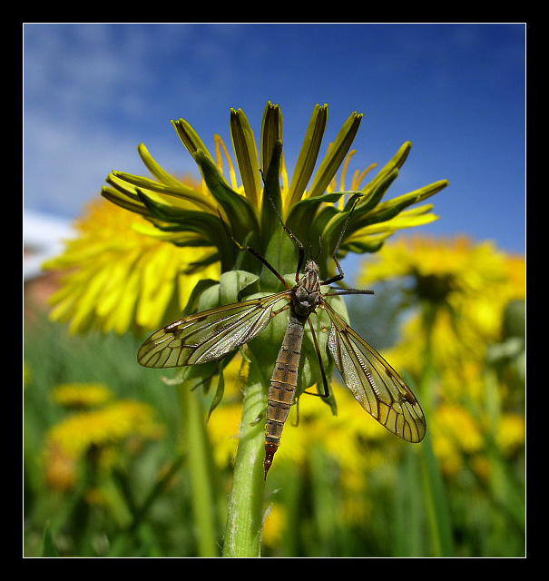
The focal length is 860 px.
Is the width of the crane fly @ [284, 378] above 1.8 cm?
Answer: Yes
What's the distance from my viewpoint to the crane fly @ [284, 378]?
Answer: Depth: 8.6 cm.
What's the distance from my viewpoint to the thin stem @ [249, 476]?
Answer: About 8.5 cm from the camera.
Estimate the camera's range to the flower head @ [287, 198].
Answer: Depth: 9.4 cm.
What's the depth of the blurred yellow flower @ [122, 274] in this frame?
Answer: It's roughly 14.5 cm from the lens.
